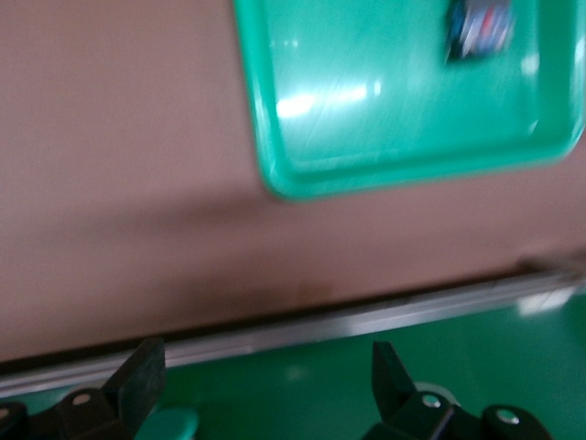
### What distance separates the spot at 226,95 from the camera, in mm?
271

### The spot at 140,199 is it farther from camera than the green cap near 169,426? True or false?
true

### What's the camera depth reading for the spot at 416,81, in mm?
280

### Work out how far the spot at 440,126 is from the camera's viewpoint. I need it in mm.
287

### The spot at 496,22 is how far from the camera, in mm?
252

